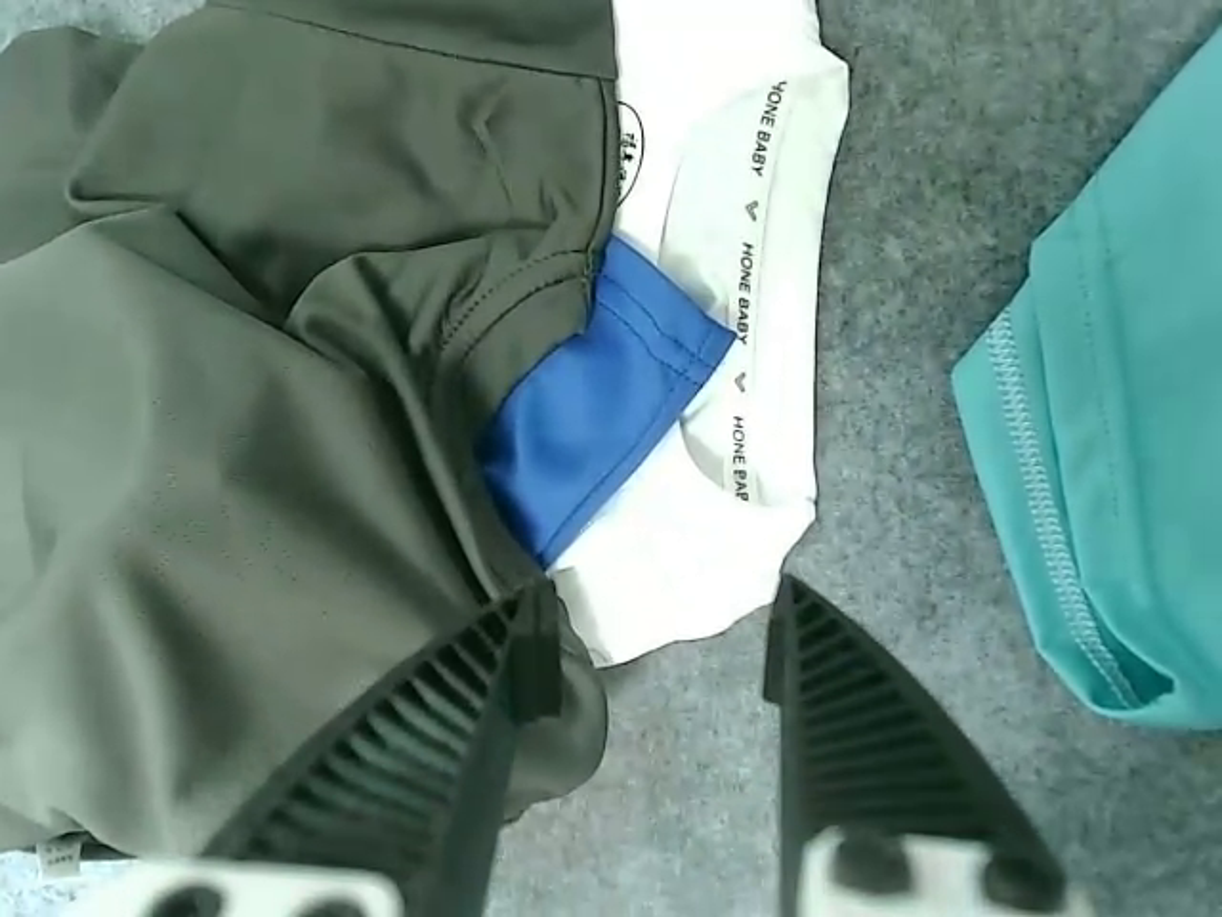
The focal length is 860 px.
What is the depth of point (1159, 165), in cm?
22.5
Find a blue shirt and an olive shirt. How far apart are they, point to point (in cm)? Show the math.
Blue shirt: pixel (590, 402), depth: about 24.4 cm
Olive shirt: pixel (210, 440), depth: about 20.4 cm
Difference across the image: about 9.0 cm
Depth difference = 24.4 - 20.4 = 4.0 cm
Straight-line distance = sqrt(difference across the image^2 + depth difference^2) = sqrt(9.0^2 + 4.0^2) = 9.8 cm
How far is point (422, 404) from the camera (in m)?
0.23
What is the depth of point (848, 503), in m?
0.25
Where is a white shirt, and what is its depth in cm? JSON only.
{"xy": [745, 287], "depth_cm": 24.3}
